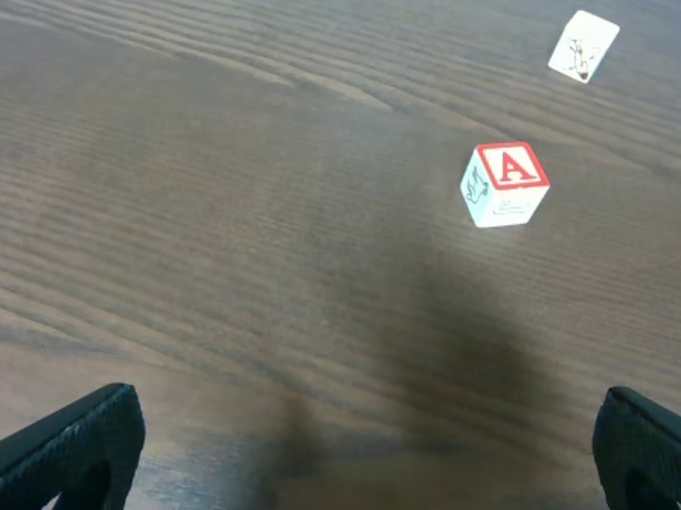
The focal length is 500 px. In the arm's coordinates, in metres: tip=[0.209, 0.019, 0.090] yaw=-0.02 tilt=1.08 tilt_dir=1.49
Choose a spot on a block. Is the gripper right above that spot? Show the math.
Block: pixel (506, 184)
Going straight down, the gripper lands at: (326, 494)
Gap right in the image ≈ 0.075 m
Gap up in the image ≈ 0.127 m
Image right, in the arm's axes = (cos(yaw), sin(yaw)) = (cos(-0.02), sin(-0.02)) = (1.000, -0.020)
Image up, in the arm's axes = (-sin(yaw), cos(yaw)) = (0.020, 1.000)
Move = gap right × image right + gap up × image up = 0.075 × (1.000, -0.020) + 0.127 × (0.020, 1.000) = (0.078, 0.126) m
Target = tip + move = (0.209, 0.019) + (0.078, 0.126) = (0.287, 0.145) m
Length of the move = √(0.078² + 0.126²) = 0.148 m
Lined up (within 0.02 m)? 0.148 ≥ 0.02, so no
